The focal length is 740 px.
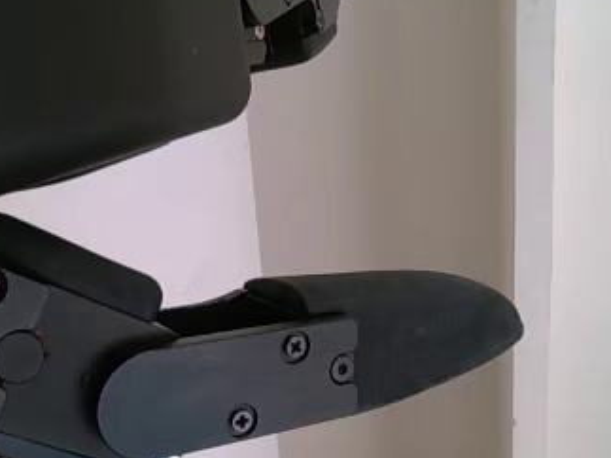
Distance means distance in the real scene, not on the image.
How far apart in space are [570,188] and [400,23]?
170 mm

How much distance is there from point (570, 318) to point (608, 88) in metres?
0.158

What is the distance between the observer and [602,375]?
1.862 ft

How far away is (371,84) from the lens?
1.510 ft

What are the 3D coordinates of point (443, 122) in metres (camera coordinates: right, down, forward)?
(0.079, -0.062, 0.460)

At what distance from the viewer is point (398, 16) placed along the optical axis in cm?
44.7

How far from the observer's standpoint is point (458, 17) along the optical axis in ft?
1.445

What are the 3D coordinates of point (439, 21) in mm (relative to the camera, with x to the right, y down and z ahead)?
(73, -116, 443)

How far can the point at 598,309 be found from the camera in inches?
21.76

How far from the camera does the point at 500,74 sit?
443 mm

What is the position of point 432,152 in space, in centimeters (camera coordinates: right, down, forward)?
(7.4, -4.5, 46.5)

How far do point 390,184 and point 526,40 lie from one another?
0.110 meters

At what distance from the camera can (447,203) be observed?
0.472 metres

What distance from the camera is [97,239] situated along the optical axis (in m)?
0.311

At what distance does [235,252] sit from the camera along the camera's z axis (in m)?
0.463
